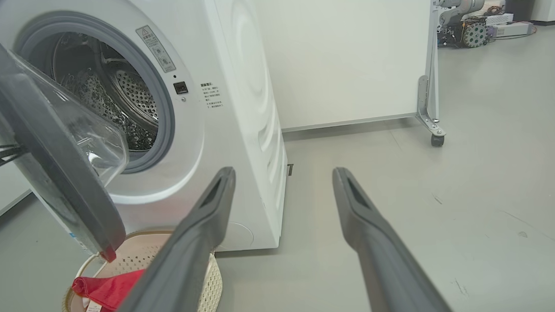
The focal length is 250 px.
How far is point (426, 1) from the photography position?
894mm

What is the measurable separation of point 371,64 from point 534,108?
76.7cm

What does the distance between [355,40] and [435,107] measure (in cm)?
44.5

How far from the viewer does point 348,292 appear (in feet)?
1.77

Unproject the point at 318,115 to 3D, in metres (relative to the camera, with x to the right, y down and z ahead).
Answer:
(0.186, -0.187, 1.155)

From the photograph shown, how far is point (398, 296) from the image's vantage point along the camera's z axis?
0.192 ft

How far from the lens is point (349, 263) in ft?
1.99

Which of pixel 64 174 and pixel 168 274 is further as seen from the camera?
pixel 64 174

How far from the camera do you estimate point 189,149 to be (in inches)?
21.15

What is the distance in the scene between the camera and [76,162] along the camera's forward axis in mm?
269

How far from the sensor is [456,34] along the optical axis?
7.412ft

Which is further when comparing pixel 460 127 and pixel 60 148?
pixel 460 127

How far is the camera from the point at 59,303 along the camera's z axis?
654mm

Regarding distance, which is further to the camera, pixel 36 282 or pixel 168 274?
pixel 36 282

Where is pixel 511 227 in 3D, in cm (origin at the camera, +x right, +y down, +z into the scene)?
(59.0, 18.0, 59.4)

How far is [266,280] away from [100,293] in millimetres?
383

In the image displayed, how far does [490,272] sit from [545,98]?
1.11 metres

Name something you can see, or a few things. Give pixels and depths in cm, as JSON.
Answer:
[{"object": "white partition", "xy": [346, 46], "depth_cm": 99.9}, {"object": "black bin", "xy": [519, 5], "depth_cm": 223.4}, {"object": "dark fleck", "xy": [521, 233], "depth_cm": 57.1}, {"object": "grey floor", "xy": [507, 172], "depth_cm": 76.5}, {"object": "metal post", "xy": [428, 71], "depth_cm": 100.1}, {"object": "caster", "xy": [437, 139], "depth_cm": 95.9}]
